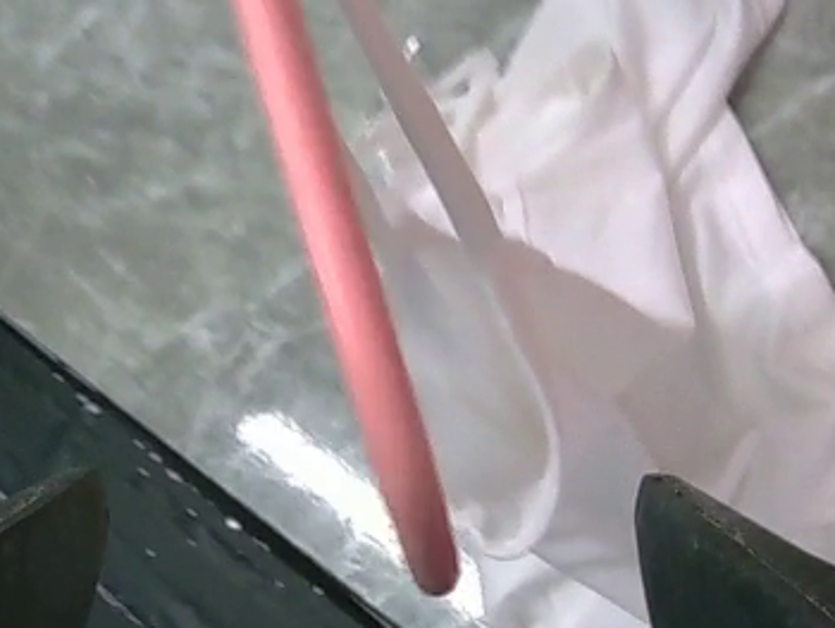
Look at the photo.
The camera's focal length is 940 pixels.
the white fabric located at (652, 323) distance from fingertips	212mm.
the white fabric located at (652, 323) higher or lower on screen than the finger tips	Higher.
